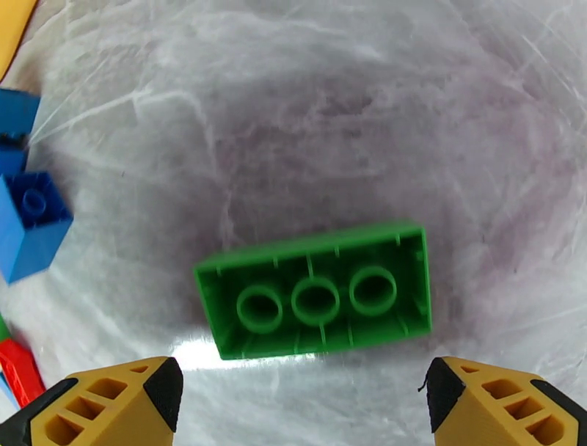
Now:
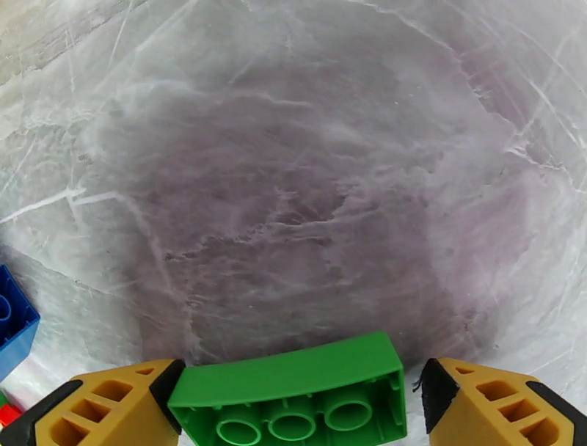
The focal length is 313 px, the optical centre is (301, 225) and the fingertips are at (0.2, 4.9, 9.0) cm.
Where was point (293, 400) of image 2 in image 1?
[318, 266]
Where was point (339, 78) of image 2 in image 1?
[368, 17]
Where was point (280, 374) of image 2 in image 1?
[309, 240]
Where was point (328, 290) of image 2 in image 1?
[357, 178]
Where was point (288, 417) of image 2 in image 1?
[312, 289]
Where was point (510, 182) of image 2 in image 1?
[511, 109]
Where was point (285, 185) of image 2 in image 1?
[324, 87]
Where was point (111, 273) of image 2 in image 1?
[161, 161]
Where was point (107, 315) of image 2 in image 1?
[146, 205]
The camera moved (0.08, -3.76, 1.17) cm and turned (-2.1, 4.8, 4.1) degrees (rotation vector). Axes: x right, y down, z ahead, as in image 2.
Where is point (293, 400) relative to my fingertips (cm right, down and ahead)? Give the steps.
Same point in image 1: (318, 266)
Lens distortion: too large to triangulate
Depth ≈ 7.2 cm
Right of the camera ≈ -0.2 cm
Down from the camera ≈ 4.6 cm
From the fingertips = (right, down, depth) − fingertips = (-0.2, 4.6, 7.2) − (0.2, 4.9, 9.0) = (-0.4, -0.3, -1.8) cm
Would the fingertips close on that exact spot? maybe
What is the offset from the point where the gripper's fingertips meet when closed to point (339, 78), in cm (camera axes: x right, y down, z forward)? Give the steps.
Same point in image 1: (368, 17)
Lens distortion: too large to triangulate
Depth ≈ 7.3 cm
Right of the camera ≈ 1.0 cm
Down from the camera ≈ -3.8 cm
From the fingertips = (right, down, depth) − fingertips = (1.0, -3.8, 7.3) − (0.2, 4.9, 9.0) = (0.8, -8.7, -1.7) cm
Would the fingertips close on that exact spot? no
